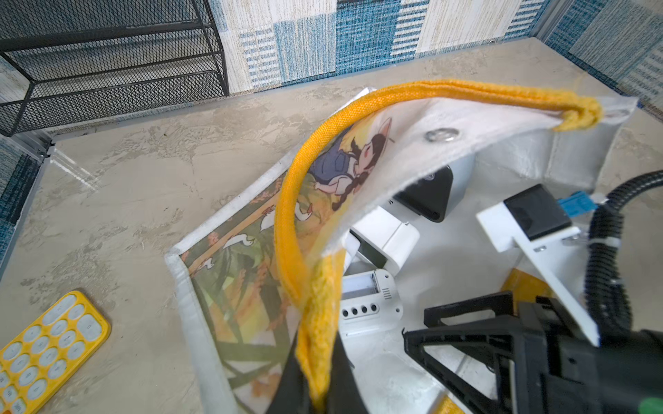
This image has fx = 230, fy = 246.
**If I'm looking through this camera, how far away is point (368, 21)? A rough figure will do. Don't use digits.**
Forty-nine centimetres

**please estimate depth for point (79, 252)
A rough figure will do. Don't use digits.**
Thirty-three centimetres

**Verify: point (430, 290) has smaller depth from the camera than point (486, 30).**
Yep

